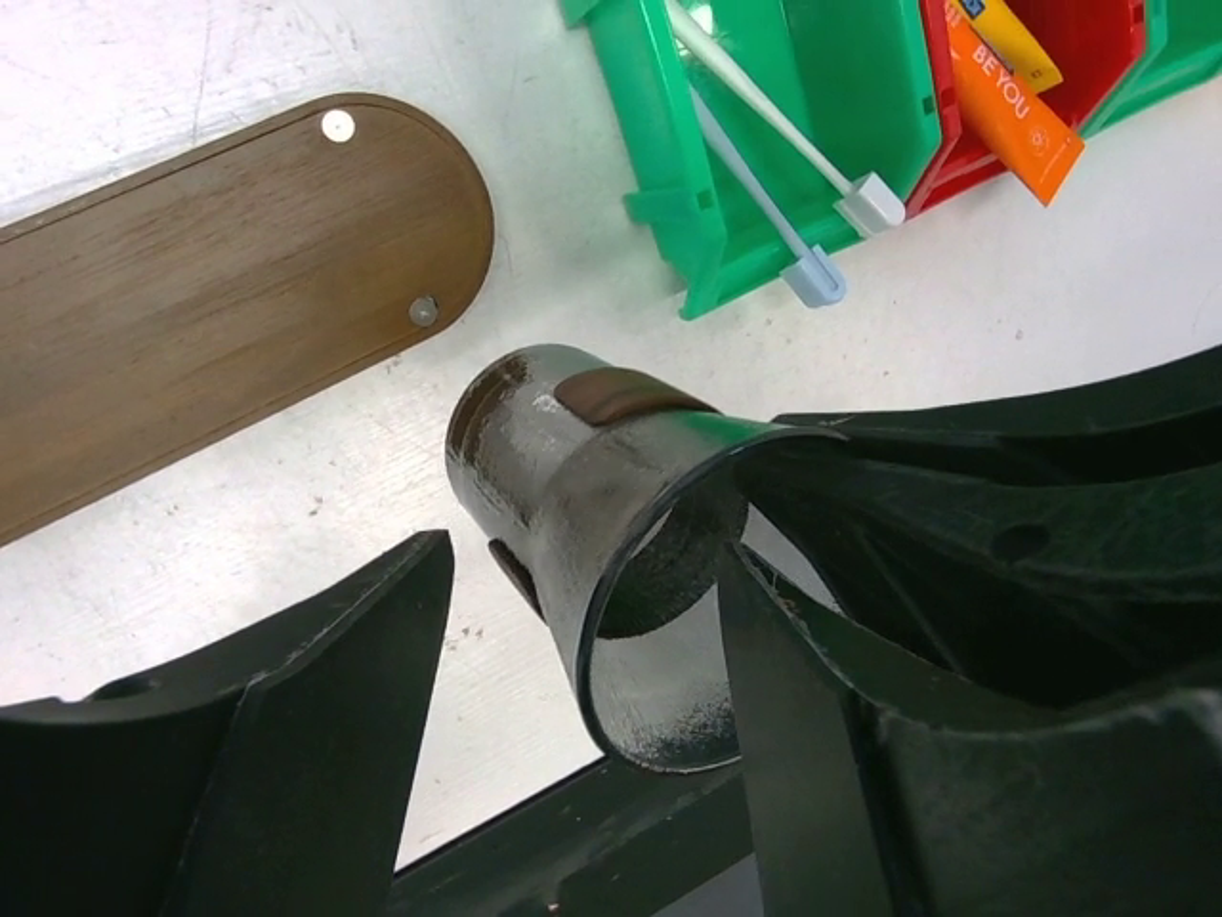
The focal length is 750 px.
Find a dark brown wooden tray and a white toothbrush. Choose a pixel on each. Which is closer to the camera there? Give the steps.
Dark brown wooden tray: at (191, 306), depth ≈ 29.1 cm
White toothbrush: at (764, 106), depth ≈ 33.5 cm
Depths: 29.1 < 33.5
Closer to the camera: dark brown wooden tray
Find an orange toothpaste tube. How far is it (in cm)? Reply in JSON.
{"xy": [1016, 119], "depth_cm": 35.9}
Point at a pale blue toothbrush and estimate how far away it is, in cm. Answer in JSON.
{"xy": [755, 191], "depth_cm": 34.0}
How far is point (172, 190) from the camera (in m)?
0.277
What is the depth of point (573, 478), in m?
0.163
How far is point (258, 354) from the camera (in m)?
0.304
